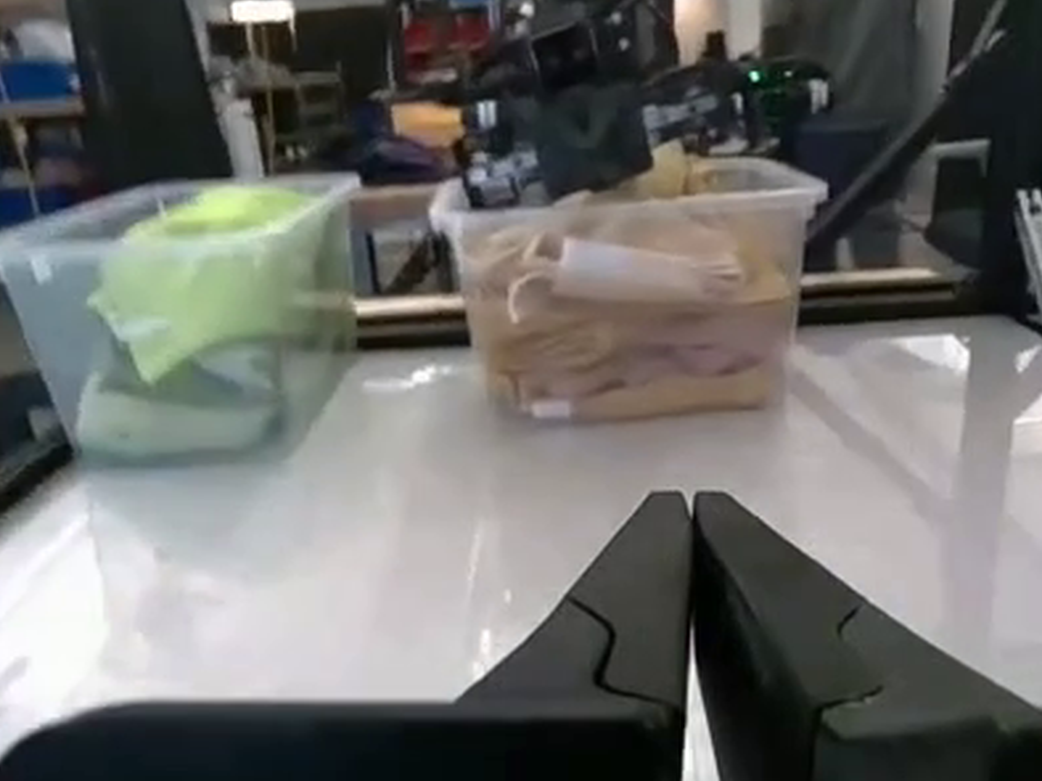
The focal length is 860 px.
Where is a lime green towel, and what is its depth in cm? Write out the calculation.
Position in the image: (207, 268)
Edges: (100, 316), (321, 235)
Apparent span = √((321 - 100)² + (316 - 235)²) = 235 px
Real span ≈ 15.2 cm
Depth = focal length · real span / apparent span = 860 · 15.2 / 235 = 55.6 cm
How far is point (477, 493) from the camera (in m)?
0.51
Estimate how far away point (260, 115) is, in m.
3.96
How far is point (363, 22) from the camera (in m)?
3.83
